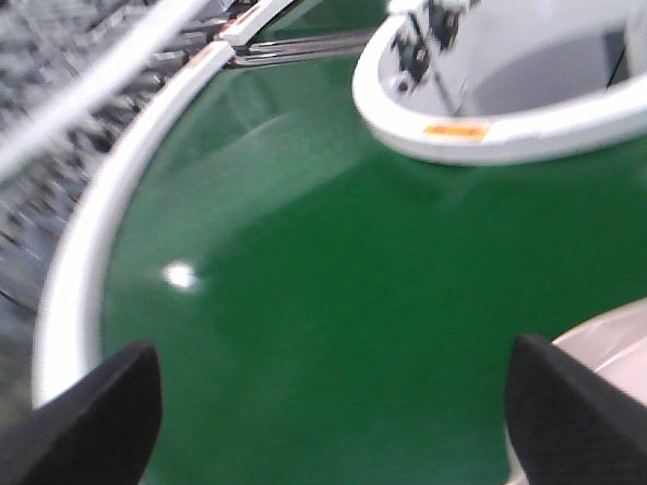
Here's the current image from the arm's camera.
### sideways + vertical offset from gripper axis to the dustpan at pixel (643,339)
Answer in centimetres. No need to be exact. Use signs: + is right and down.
[23, 14]

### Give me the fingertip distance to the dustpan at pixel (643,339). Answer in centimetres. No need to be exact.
36

